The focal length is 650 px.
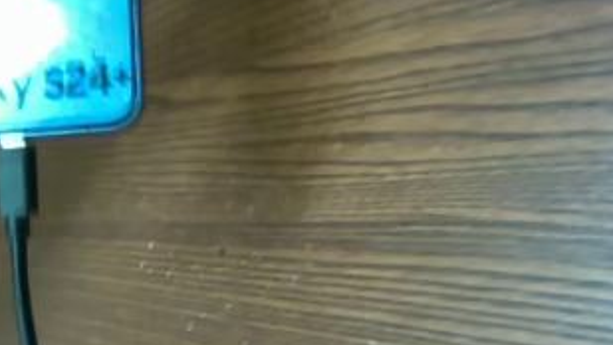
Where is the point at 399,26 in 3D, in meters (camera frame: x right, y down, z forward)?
(0.034, -0.054, 0.251)

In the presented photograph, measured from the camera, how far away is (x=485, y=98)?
0.741 ft

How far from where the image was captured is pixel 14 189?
171mm

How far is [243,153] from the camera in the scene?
0.936 feet

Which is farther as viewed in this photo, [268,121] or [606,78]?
[268,121]

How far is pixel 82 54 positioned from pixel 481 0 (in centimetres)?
13.8

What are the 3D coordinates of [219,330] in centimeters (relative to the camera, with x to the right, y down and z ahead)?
(-3.8, 6.8, 27.4)

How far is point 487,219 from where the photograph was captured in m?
0.217

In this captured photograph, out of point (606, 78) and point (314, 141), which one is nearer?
point (606, 78)

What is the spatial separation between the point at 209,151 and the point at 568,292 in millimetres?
164

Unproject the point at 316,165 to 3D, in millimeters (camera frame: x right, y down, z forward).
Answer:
(3, -2, 261)

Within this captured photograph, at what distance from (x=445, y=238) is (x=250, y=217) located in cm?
8.7

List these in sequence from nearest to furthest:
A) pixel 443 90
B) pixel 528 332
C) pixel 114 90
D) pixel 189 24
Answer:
1. pixel 114 90
2. pixel 528 332
3. pixel 443 90
4. pixel 189 24

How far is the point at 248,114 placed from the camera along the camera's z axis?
28.7 cm

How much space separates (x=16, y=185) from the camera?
0.561ft

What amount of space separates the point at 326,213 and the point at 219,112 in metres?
0.079

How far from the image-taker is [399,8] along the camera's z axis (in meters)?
0.253

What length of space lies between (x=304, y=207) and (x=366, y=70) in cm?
5.8

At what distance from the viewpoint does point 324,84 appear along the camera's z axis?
0.267m

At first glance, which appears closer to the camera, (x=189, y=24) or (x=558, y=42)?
(x=558, y=42)

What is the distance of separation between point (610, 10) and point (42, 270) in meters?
0.308

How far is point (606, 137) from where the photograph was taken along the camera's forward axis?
0.202 m

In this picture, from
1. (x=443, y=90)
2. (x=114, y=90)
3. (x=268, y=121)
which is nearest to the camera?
(x=114, y=90)
